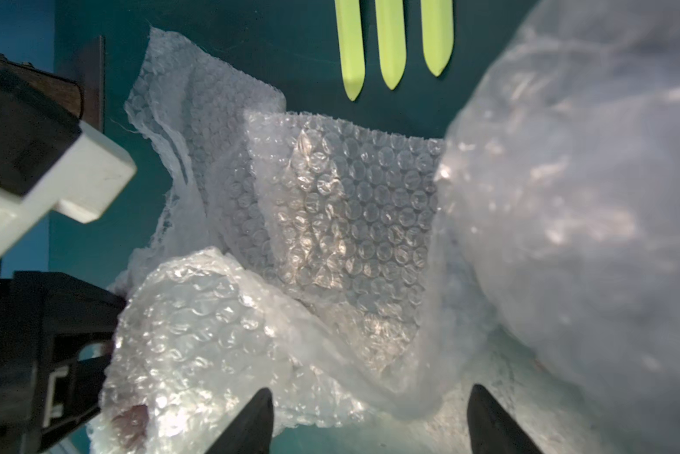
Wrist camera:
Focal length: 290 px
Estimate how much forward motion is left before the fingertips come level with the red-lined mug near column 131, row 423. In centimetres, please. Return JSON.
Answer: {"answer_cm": 3.2}
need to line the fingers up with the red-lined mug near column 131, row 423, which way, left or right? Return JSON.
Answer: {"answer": "left"}
